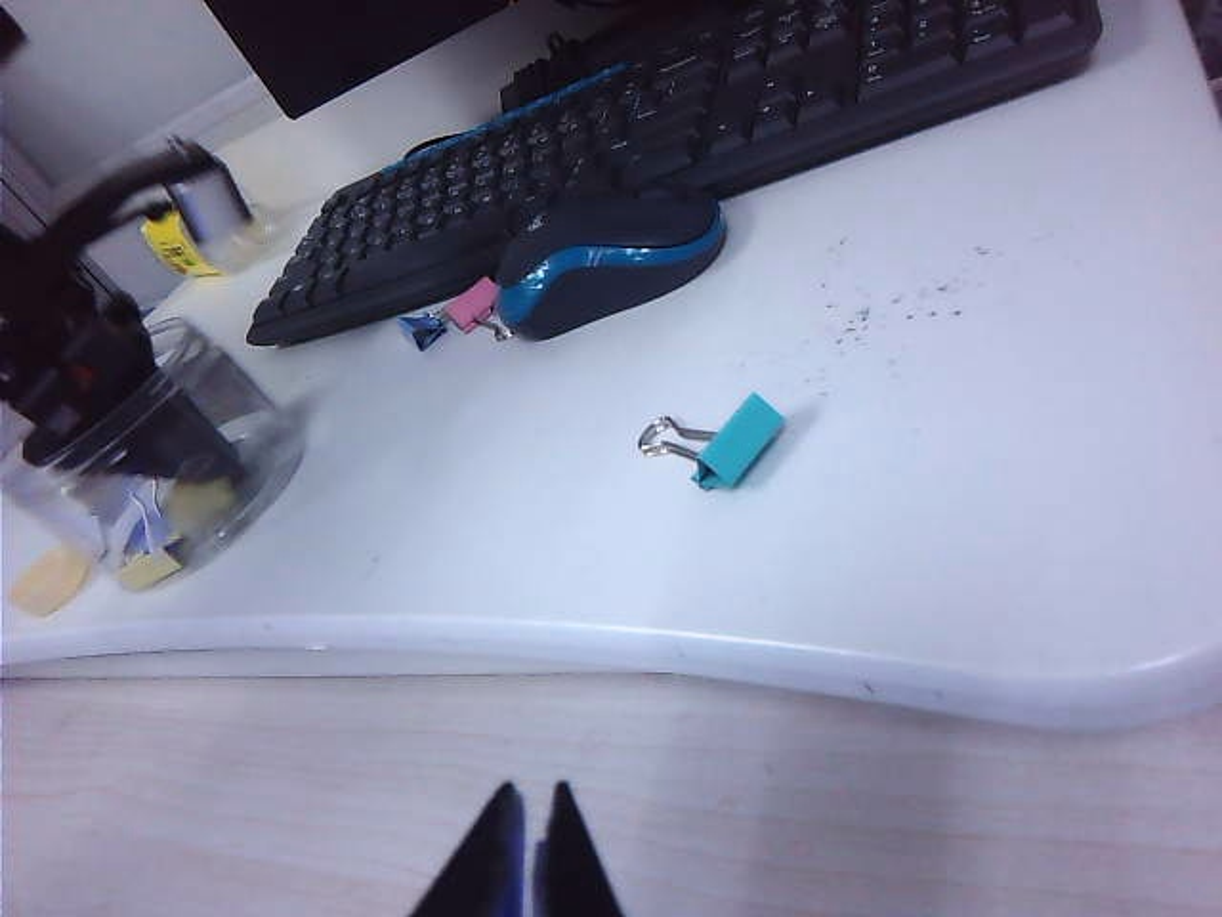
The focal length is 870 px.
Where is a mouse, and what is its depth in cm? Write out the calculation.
Pixel: (604, 253)
Opposite edges: (500, 290), (718, 208)
Apparent span = sqrt((718 - 500)^2 + (290 - 208)^2) = 233 px
Actual span ≈ 9.1 cm
Depth = focal length * actual span / apparent span = 870 * 9.1 / 233 = 34.0 cm
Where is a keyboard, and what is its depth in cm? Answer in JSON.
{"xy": [736, 100], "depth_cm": 37.8}
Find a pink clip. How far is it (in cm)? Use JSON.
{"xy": [472, 306], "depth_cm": 40.3}
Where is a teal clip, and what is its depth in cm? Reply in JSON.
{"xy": [722, 463], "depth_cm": 23.0}
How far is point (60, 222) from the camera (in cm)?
33.2
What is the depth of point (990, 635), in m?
0.171
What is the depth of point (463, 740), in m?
0.294
